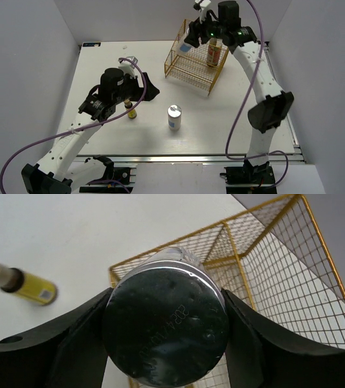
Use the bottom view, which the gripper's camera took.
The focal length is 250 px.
the white cylinder bottle near (165, 325) distance from viewpoint:
11.0 cm
the white cylinder bottle near (165, 325) width, estimated:
5.8 cm
